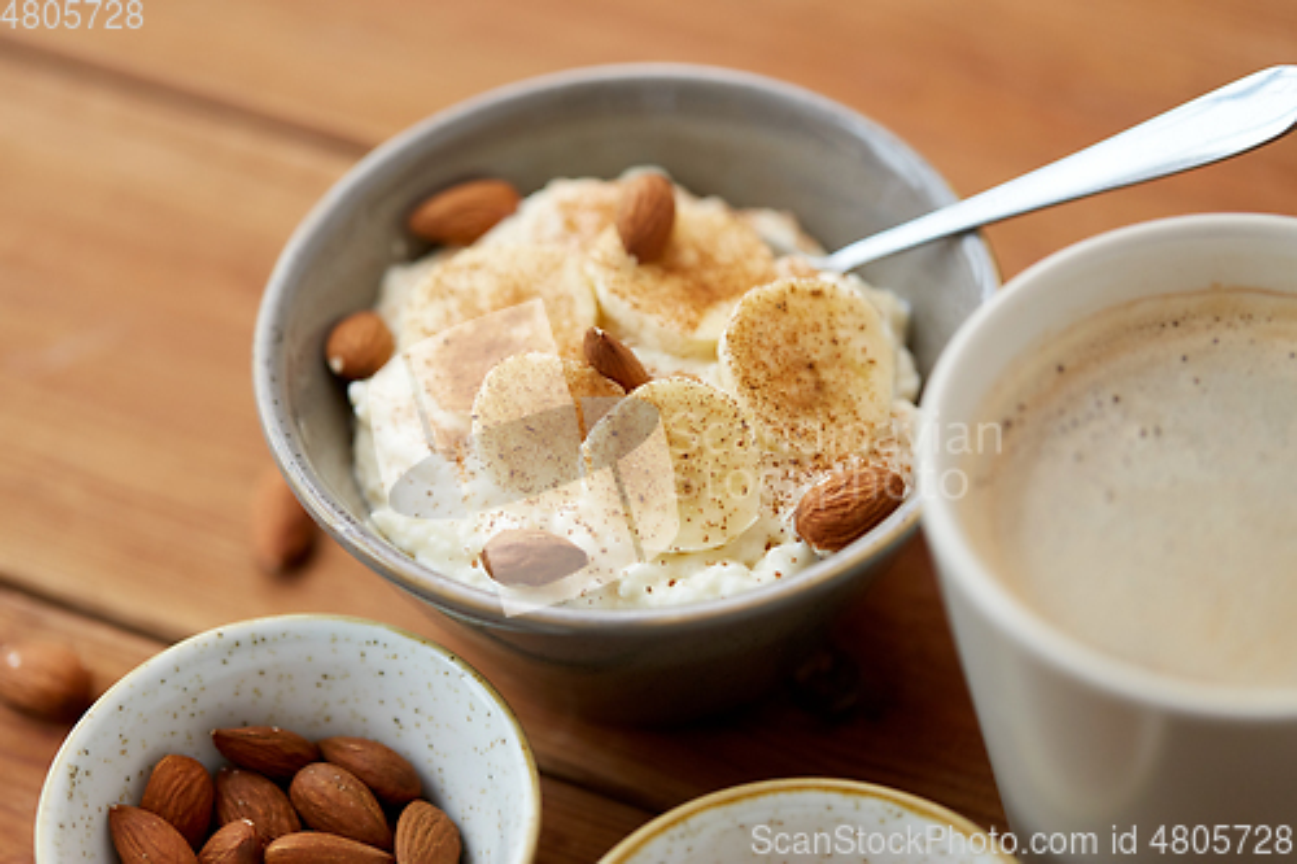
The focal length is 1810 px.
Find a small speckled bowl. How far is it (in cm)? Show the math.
Location: (808, 826)
Edge pixels: (600, 862), (1010, 841)
Apparent size = √((1010 - 600)² + (862 - 841)²) = 411 px
True size ≈ 6.7 cm
Distance from the camera = focal length · true size / apparent size = 1810 · 6.7 / 411 = 29.5 cm
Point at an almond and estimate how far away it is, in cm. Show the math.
Location: (846, 507)
Edge pixels: (797, 533), (901, 476)
Apparent size = √((901 - 797)² + (533 - 476)²) = 119 px
True size ≈ 2.1 cm
Distance from the camera = focal length · true size / apparent size = 1810 · 2.1 / 119 = 31.9 cm
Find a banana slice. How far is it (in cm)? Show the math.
Location: (501, 291)
Edge pixels: (411, 297), (590, 289)
Apparent size = √((590 - 411)² + (297 - 289)²) = 179 px
True size ≈ 3.5 cm
Distance from the camera = focal length · true size / apparent size = 1810 · 3.5 / 179 = 35.4 cm
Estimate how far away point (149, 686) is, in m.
0.313
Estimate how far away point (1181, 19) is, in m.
0.436
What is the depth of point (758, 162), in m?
0.385
